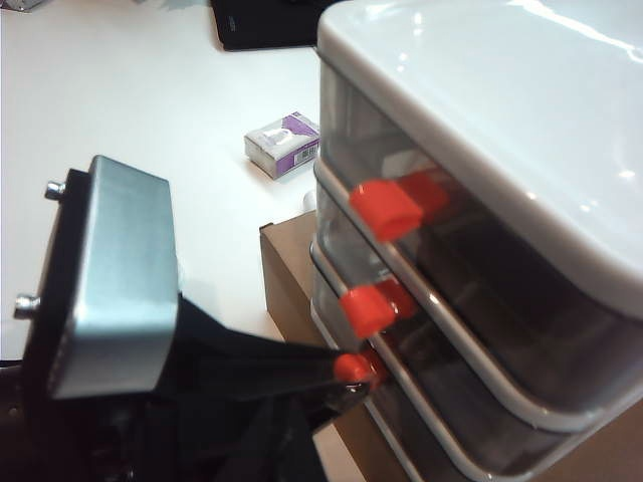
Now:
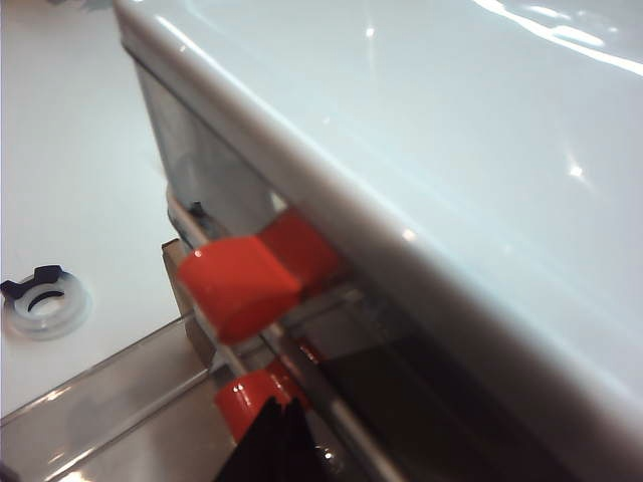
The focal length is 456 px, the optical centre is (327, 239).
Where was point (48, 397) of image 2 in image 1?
hidden
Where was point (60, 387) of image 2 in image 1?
hidden
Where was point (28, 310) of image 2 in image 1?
hidden
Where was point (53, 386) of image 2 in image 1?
hidden
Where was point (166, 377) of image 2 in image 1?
hidden
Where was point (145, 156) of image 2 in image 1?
[224, 148]
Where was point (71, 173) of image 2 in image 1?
[161, 161]
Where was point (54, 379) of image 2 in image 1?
hidden
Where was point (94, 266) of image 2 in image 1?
[185, 243]
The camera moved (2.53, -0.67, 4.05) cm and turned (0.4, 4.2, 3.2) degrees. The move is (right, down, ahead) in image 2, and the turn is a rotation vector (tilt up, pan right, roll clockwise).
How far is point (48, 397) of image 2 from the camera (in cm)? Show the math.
In image 1: hidden, so can't triangulate
Depth by eye ≈ 28.2 cm
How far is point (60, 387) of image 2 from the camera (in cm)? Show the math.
In image 1: hidden, so can't triangulate
Depth by eye ≈ 28.7 cm
